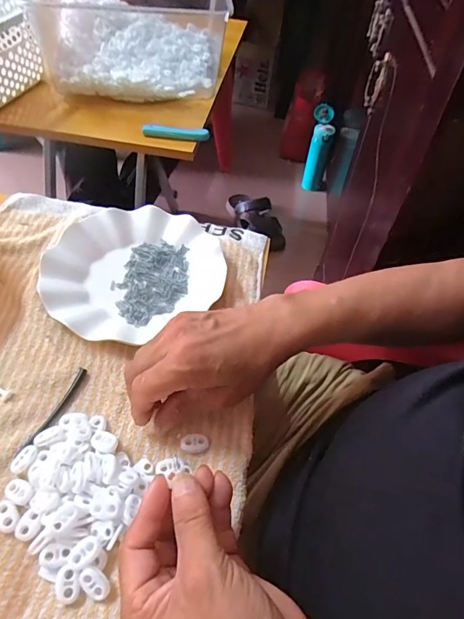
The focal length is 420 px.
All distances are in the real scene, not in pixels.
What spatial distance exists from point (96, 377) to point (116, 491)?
0.109m

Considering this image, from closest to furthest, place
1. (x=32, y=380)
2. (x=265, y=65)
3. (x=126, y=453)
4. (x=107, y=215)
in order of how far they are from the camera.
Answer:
(x=126, y=453) → (x=32, y=380) → (x=107, y=215) → (x=265, y=65)

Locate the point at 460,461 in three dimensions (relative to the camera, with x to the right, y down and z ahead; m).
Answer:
(0.140, 0.093, 0.257)

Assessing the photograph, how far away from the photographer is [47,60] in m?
0.669

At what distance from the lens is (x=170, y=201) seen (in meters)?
1.256

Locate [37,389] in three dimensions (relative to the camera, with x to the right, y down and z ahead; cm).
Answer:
(-16.9, 6.9, 36.4)

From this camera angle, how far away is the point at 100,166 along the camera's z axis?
1068 millimetres

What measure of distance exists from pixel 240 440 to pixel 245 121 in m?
1.315

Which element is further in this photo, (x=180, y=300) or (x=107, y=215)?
(x=107, y=215)

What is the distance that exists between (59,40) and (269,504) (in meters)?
0.778

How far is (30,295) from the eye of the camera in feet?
1.376

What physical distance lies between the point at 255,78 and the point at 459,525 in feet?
6.095

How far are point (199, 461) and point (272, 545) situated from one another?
0.270ft

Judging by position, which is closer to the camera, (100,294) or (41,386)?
(41,386)

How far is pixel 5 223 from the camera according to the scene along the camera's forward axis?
0.493 m

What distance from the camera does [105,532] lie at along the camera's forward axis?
0.290 metres

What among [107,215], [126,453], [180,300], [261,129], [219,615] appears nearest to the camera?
[219,615]

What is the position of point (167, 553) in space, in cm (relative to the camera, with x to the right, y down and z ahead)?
(-4.1, 15.5, 26.5)

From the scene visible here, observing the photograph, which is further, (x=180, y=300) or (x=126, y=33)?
(x=126, y=33)

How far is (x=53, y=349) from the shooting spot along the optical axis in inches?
15.33

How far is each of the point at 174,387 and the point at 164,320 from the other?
0.123 meters

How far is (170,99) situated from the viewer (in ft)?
2.287

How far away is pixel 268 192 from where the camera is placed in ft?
4.553
